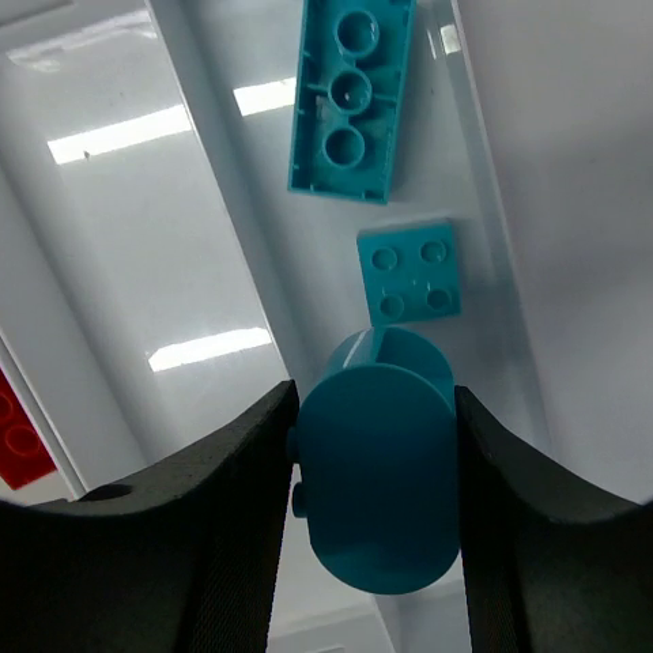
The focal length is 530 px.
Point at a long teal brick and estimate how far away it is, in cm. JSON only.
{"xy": [353, 95], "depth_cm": 16.0}
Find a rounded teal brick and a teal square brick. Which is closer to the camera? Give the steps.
Rounded teal brick: pixel (377, 476), depth ≈ 12.3 cm
Teal square brick: pixel (410, 272), depth ≈ 17.8 cm
Compare the depths: 12.3 < 17.8
Closer: rounded teal brick
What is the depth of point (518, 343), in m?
0.207
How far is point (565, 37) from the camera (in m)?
0.175
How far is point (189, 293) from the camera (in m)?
0.199
